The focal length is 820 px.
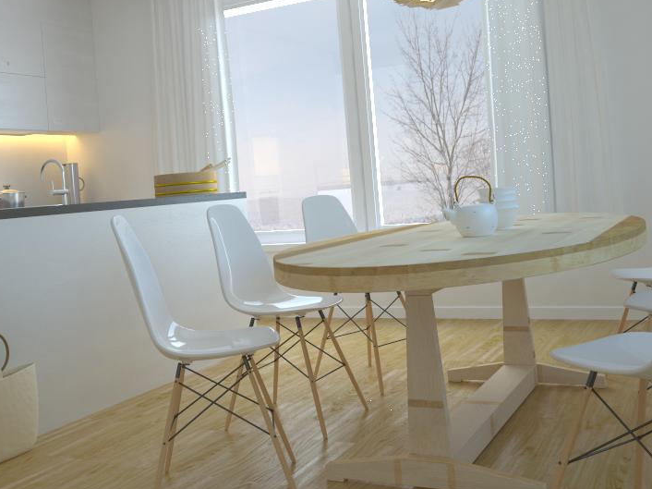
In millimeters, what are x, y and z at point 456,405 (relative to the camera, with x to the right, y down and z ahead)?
(534, 657, 3483)

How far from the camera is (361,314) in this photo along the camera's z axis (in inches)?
231

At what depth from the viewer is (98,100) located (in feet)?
22.0

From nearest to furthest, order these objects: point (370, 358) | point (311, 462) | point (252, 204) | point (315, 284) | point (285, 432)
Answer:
point (315, 284) < point (311, 462) < point (285, 432) < point (370, 358) < point (252, 204)

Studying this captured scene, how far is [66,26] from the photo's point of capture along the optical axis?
6397 mm

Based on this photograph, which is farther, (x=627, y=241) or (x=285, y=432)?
(x=285, y=432)

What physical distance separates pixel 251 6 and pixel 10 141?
2208mm

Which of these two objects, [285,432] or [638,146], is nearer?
[285,432]

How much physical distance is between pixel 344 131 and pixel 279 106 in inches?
22.6

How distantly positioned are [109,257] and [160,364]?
67 centimetres

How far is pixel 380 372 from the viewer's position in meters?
3.75

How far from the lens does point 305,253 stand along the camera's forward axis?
2.67m

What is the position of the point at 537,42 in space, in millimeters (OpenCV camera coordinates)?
(1305, -1248, 5075)

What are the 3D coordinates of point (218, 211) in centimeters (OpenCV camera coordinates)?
(-46, -14, 344)

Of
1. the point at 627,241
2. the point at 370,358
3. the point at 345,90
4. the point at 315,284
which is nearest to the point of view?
the point at 315,284

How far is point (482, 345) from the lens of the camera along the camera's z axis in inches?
183

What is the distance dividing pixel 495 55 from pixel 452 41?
0.38 meters

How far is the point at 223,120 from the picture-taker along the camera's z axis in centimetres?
611

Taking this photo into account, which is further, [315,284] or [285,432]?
[285,432]

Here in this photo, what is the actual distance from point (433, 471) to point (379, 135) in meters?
3.55

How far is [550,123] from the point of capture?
5152 millimetres

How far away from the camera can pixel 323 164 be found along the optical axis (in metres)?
5.99

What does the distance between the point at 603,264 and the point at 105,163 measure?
13.0ft
